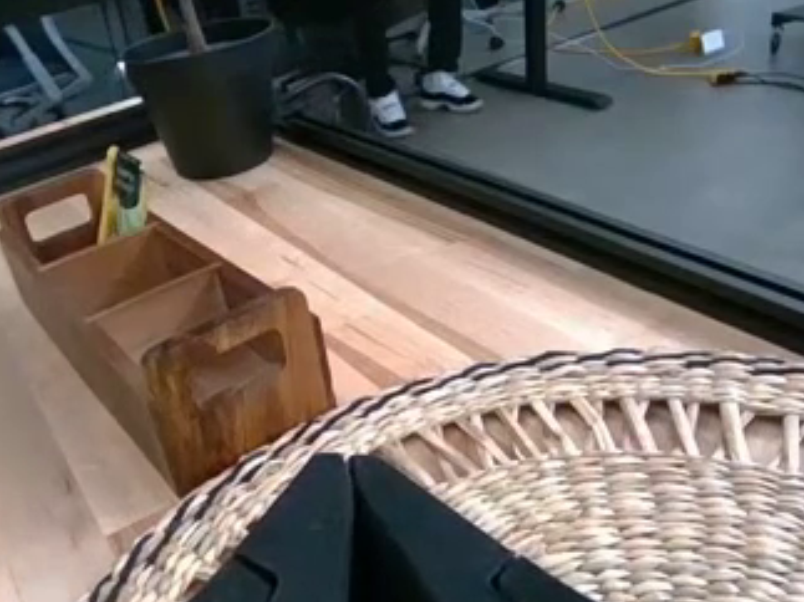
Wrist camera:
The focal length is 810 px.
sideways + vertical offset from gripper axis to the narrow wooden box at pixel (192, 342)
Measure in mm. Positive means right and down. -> (-46, 53)
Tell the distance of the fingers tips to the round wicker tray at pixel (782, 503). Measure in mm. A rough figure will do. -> 216
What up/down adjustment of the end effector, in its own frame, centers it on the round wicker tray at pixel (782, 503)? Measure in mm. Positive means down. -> 83
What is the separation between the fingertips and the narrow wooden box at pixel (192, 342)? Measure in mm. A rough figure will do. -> 210
